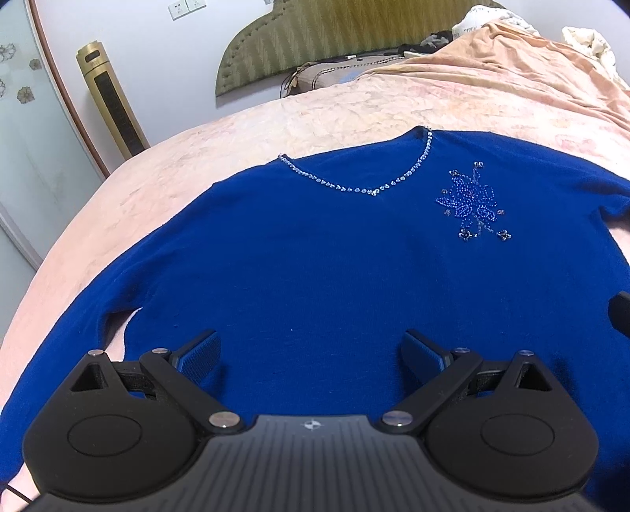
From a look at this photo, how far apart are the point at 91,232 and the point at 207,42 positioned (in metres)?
1.211

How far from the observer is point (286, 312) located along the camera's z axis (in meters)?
0.170

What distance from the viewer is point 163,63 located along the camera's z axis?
106.0 centimetres

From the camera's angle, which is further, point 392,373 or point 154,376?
point 392,373

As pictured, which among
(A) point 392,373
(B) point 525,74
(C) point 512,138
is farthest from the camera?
(B) point 525,74

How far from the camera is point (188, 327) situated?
0.174 meters

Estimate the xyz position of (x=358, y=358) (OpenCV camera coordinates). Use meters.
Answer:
(0.024, 0.050, 0.142)

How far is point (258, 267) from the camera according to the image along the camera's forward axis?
20.0 cm

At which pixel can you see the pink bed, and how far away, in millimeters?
(165,173), 448 millimeters

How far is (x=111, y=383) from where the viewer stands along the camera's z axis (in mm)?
65

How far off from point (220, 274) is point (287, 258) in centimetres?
5.0

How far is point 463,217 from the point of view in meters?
0.184

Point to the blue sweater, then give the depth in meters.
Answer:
[315, 268], 0.187 meters

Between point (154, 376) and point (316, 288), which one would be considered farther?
point (316, 288)

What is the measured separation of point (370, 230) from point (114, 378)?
17.1 centimetres

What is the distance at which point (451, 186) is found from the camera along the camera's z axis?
21.2 centimetres

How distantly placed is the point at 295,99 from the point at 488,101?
40.5cm

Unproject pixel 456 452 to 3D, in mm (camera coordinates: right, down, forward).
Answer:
(30, 39, 45)

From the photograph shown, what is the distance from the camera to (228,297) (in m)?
0.188
